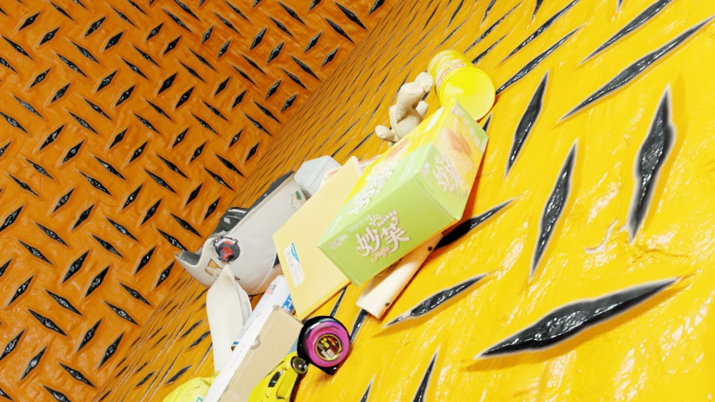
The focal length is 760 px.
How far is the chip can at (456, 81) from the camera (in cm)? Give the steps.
Edges: (429, 61), (490, 110)
True size parallel to the image plane ~ 11.0 cm
Size in the image = sqrt((490 - 429)**2 + (110 - 61)**2) = 78 px
Depth = focal length * true size / size in the image = 760 * 11.0 / 78 = 107.2 cm
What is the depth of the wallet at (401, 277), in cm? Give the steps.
Edges: (439, 233), (374, 316)
True size parallel to the image plane ~ 11.9 cm
Size in the image = sqrt((439 - 374)**2 + (316 - 233)**2) = 105 px
Depth = focal length * true size / size in the image = 760 * 11.9 / 105 = 86.1 cm
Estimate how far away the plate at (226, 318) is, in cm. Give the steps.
Edges: (229, 265), (215, 371)
True size parallel to the image plane ~ 17.5 cm
Size in the image = sqrt((229 - 215)**2 + (371 - 265)**2) = 107 px
Depth = focal length * true size / size in the image = 760 * 17.5 / 107 = 124.3 cm
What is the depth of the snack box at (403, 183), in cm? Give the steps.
Edges: (330, 260), (485, 131)
True size parallel to the image plane ~ 23.1 cm
Size in the image = sqrt((485 - 330)**2 + (260 - 131)**2) = 202 px
Depth = focal length * true size / size in the image = 760 * 23.1 / 202 = 86.9 cm
